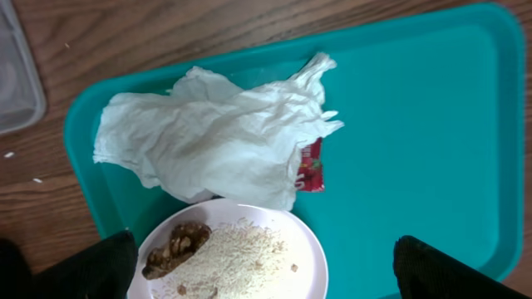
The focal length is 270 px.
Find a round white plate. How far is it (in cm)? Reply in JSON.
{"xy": [217, 212], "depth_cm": 25.1}
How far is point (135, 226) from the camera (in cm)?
24.8
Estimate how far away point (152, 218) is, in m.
0.25
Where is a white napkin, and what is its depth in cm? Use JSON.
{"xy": [209, 139], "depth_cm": 19.0}
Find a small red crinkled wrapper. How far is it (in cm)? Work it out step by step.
Position in the image: (309, 183)
Edges: (309, 145), (309, 191)
Size in pixels = 191 − 145 = 46 px
Real size ≈ 3.9 cm
Distance from the camera = focal length × real size / size in pixels = 270 × 3.9 / 46 = 22.9 cm
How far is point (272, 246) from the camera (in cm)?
26.6
